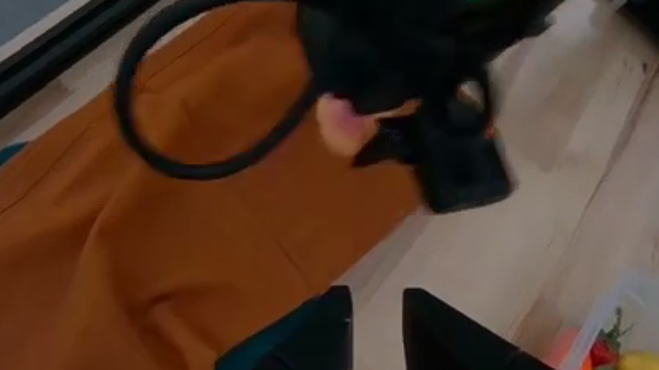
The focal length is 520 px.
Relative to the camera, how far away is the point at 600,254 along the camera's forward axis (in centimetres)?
45.7

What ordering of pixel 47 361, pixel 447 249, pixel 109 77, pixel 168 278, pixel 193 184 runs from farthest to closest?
pixel 447 249
pixel 109 77
pixel 193 184
pixel 168 278
pixel 47 361

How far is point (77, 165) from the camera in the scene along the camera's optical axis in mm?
340

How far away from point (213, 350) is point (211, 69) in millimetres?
204

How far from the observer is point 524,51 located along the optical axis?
52.3 centimetres

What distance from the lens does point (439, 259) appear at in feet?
1.33

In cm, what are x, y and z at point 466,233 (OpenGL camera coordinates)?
(11.3, -4.0, -42.3)

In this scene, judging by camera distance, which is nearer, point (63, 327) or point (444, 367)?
point (444, 367)

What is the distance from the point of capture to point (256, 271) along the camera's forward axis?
349mm

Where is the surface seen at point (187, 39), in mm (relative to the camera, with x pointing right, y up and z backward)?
(-110, 112, -408)

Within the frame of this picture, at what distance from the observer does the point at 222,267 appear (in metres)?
0.34

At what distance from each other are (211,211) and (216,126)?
0.06 m

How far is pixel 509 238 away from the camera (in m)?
0.43

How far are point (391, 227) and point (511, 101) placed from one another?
19.0 centimetres

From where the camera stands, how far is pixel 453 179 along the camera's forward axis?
263 mm

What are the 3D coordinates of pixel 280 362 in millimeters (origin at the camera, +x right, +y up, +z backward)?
(-7, -25, -70)

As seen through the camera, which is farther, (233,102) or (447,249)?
(447,249)

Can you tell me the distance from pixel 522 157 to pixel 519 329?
157 mm

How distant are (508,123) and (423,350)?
0.43 m

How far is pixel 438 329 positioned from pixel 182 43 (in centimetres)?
37.3

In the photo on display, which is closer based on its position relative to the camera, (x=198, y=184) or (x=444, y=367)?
(x=444, y=367)

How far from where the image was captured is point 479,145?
274 millimetres

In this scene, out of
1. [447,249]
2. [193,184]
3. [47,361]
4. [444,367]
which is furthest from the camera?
[447,249]
